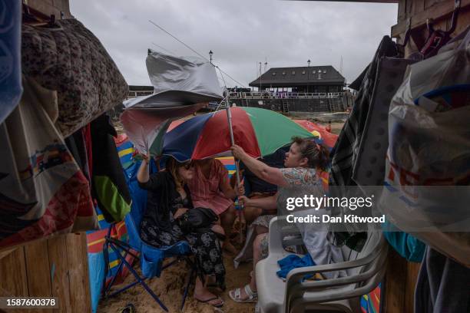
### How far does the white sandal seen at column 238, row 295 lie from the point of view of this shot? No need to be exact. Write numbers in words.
Two hundred sixty-six centimetres.

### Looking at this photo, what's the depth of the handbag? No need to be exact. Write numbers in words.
Two hundred sixty-six centimetres.

